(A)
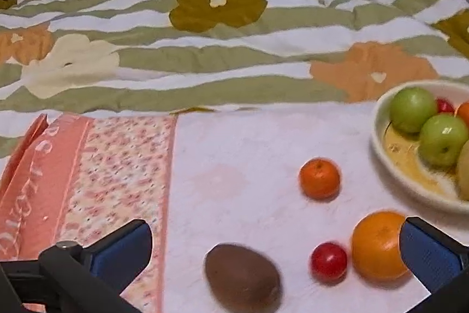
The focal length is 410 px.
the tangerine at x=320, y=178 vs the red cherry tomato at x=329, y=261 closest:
red cherry tomato
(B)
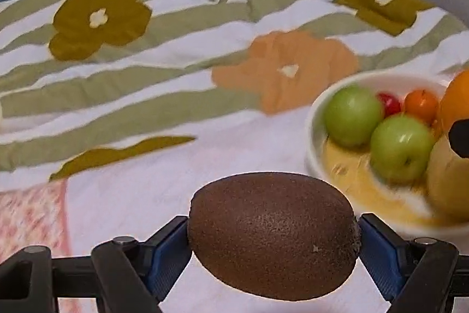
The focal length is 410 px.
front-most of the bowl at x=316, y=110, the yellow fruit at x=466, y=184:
yellow fruit
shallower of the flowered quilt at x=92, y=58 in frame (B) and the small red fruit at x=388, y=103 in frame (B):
small red fruit
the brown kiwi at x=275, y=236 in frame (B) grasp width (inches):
2.5
